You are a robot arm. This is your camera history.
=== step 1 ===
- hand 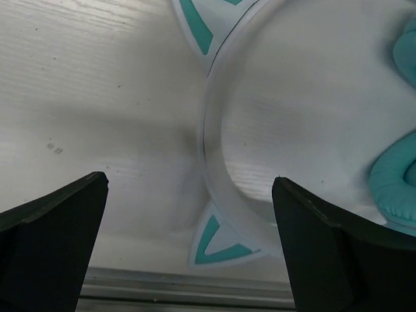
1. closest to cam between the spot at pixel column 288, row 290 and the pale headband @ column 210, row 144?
Pretty sure it's the pale headband @ column 210, row 144.
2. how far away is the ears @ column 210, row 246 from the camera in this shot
Roughly 0.194m from the viewpoint.
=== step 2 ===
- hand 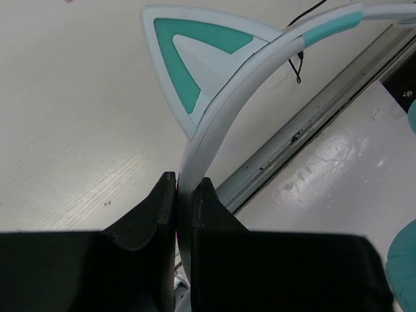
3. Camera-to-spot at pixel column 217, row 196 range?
It's roughly 0.109m from the lens.
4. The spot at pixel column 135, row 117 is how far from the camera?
Estimated at 0.415m.
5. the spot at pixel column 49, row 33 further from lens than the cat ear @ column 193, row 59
Yes
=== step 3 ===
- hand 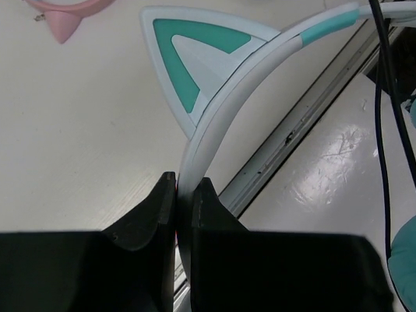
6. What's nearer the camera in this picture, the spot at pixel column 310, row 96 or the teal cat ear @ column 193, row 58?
The teal cat ear @ column 193, row 58 is nearer.
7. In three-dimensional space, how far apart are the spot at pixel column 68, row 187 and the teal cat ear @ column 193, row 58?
Estimated: 0.375m.
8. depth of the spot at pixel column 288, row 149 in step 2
The depth is 0.447m.
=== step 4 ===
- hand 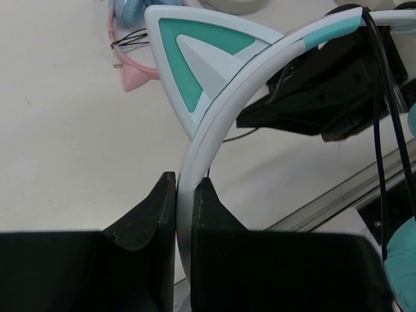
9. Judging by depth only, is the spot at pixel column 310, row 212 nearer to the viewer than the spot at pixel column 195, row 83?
No
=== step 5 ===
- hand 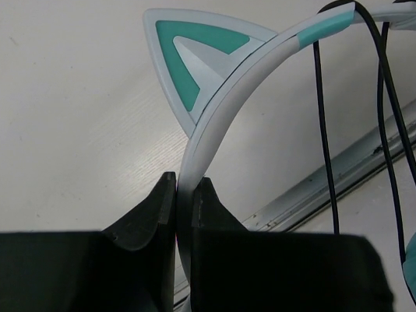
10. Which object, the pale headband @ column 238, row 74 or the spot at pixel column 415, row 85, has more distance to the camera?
The spot at pixel column 415, row 85 is farther.
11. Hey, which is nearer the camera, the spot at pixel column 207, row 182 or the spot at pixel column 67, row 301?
It's the spot at pixel column 67, row 301.
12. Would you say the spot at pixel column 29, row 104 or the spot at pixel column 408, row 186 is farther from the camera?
The spot at pixel column 29, row 104, it's more distant.
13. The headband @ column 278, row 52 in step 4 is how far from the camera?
It's roughly 0.113m from the lens.
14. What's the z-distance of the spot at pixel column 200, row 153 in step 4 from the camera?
I'd estimate 0.121m.
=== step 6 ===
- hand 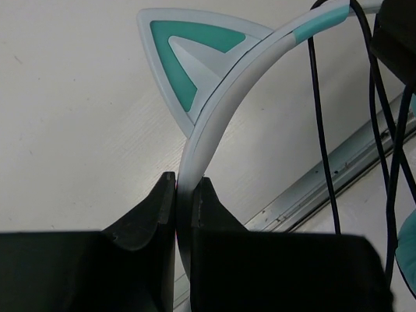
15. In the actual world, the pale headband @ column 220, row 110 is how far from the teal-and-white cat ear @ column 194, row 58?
Around 0.022m.
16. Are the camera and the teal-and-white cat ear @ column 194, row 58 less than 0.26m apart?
Yes
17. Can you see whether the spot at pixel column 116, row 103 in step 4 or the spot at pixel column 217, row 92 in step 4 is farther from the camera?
The farther one is the spot at pixel column 116, row 103 in step 4.
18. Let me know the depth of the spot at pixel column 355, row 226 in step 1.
About 0.084m.
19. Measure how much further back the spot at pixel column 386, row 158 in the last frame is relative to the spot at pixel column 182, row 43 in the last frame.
Just about 0.236m.
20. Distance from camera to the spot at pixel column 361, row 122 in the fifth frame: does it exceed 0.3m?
Yes
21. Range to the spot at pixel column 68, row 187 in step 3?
It's 0.429m away.
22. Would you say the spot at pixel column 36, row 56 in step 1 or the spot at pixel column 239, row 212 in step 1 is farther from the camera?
the spot at pixel column 239, row 212 in step 1
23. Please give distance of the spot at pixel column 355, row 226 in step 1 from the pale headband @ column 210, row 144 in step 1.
Roughly 0.122m.
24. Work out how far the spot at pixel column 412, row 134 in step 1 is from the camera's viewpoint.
About 0.220m.
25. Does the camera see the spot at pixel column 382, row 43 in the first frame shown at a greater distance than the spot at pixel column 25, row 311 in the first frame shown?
Yes
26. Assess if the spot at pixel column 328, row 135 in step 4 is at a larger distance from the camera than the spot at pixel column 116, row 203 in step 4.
No
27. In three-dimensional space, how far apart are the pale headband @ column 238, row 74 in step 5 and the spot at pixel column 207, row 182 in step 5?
It's about 0.046m.
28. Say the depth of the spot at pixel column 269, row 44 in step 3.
About 0.114m from the camera.
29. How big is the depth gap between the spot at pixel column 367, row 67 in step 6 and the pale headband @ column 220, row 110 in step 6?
I'd say 0.227m.
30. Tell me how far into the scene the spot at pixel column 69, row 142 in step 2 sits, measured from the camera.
Close to 0.400m.
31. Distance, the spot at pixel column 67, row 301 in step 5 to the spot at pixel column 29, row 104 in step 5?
Roughly 0.452m in a straight line.
